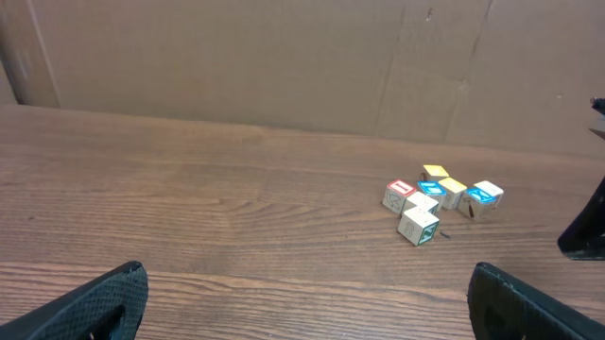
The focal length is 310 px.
(1) With respect to the pale cube at (x=400, y=190), does a leftward slide of the gripper in the camera image move it away from it or toward it?
[a] toward it [b] away from it
Solution: b
(2) To close up the packing gap between the gripper and the pale cube at (x=400, y=190), which direction should the pale cube at (x=400, y=190) be pushed, as seen from the camera, left or right?
[a] right [b] left
Solution: b
